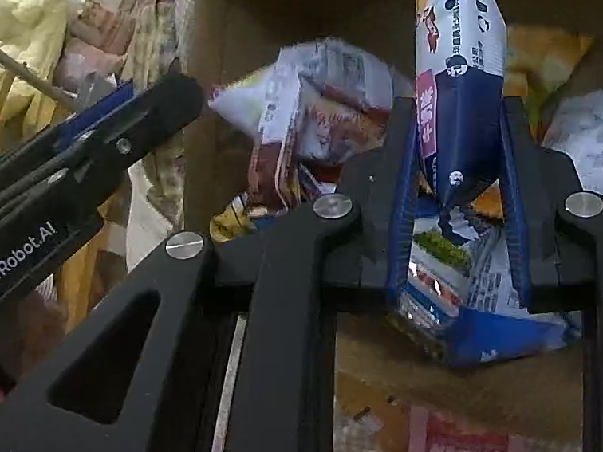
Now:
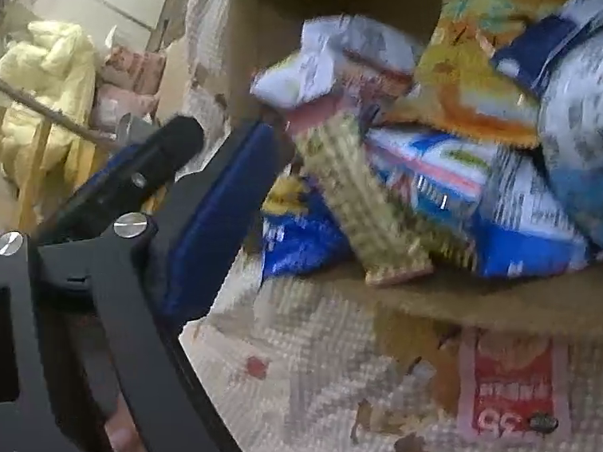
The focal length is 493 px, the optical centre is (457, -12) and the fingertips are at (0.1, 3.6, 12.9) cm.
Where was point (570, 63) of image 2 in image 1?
[580, 141]
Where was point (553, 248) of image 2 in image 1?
[529, 329]
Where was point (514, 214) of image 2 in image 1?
[490, 296]
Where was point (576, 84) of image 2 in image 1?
[587, 170]
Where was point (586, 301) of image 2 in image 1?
[555, 385]
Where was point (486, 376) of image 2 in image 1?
[437, 437]
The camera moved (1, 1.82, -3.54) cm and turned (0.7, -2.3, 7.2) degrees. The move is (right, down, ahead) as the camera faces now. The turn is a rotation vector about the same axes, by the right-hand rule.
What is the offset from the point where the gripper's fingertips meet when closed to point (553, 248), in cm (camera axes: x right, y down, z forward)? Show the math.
In image 1: (529, 329)
Lens distortion: too large to triangulate
Depth ≈ 19.1 cm
Right of the camera ≈ 4.2 cm
Down from the camera ≈ 11.4 cm
Offset = (right, down, depth) - fingertips = (4.2, 11.4, 19.1) - (0.1, 3.6, 12.9) = (4.1, 7.8, 6.2) cm
Would the fingertips close on that exact spot? no
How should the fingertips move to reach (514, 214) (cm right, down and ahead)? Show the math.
In image 1: (490, 296)
Lens distortion: too large to triangulate
Depth ≈ 19.7 cm
Right of the camera ≈ 2.5 cm
Down from the camera ≈ 9.8 cm
Offset = (right, down, depth) - fingertips = (2.5, 9.8, 19.7) - (0.1, 3.6, 12.9) = (2.4, 6.2, 6.8) cm
Would the fingertips close on that exact spot? no
